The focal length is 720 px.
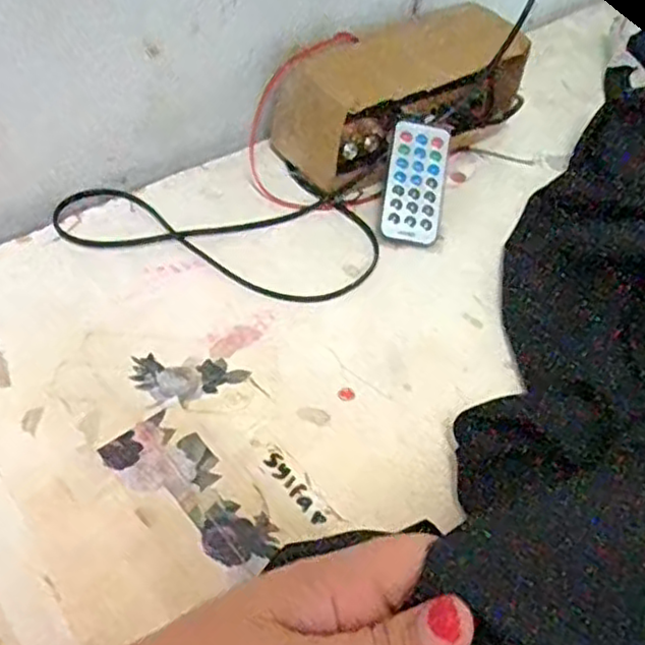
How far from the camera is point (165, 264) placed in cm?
45.3

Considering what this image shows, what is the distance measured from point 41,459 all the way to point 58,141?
196mm

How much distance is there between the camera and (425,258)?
1.557 ft

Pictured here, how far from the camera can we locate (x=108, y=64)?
432 mm

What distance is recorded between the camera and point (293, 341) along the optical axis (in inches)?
16.64

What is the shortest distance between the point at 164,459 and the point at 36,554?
0.072 m

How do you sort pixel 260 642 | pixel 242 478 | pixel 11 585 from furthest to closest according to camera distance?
pixel 242 478 > pixel 11 585 > pixel 260 642

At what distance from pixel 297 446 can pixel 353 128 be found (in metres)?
0.247

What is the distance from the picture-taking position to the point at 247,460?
1.220 feet

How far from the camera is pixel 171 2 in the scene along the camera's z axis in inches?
17.04

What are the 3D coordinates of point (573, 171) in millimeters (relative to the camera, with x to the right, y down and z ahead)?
(183, -110, 524)

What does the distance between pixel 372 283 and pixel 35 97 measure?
0.225m

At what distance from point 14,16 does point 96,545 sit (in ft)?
0.869

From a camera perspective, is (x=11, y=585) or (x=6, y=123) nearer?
(x=11, y=585)

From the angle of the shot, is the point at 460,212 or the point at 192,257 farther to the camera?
the point at 460,212

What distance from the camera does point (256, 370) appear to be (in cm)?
40.7

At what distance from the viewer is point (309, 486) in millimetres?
367

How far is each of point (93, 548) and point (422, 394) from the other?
0.619ft

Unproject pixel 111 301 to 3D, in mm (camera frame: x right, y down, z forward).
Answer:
(-125, -12, 431)

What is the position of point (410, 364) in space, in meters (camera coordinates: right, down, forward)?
(0.051, 0.024, 0.419)

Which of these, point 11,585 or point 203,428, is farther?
point 203,428

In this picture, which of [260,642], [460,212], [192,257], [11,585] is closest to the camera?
[260,642]

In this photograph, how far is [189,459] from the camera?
0.370m
